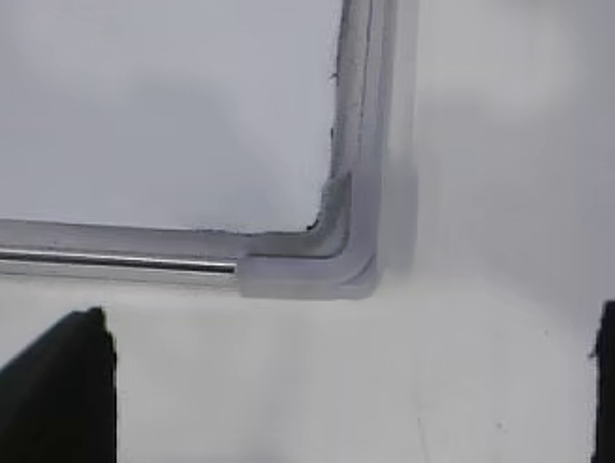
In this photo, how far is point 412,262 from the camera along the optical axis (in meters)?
0.323

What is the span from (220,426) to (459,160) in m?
0.126

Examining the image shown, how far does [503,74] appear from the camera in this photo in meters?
0.349

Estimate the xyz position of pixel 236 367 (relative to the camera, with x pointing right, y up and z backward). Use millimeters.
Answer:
(-24, -45, -312)

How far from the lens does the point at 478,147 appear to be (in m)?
0.338

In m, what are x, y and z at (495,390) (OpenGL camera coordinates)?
(0.062, -0.052, -0.305)

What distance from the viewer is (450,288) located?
0.318m

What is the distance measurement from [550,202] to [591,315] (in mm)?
43

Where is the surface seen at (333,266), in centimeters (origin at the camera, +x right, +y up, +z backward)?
(0.9, -1.1, -30.6)

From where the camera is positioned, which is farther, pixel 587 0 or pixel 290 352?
pixel 587 0

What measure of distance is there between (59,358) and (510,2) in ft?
0.976

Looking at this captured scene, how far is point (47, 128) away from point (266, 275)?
10.5 cm

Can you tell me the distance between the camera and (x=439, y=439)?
30.0 cm

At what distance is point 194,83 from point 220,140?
0.091 feet

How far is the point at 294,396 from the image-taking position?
0.308 metres

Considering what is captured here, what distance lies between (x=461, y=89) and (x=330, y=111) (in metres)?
0.052

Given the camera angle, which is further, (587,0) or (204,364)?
(587,0)

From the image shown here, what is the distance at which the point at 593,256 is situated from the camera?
0.320 metres

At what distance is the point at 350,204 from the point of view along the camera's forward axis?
0.314 m

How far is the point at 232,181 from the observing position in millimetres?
331
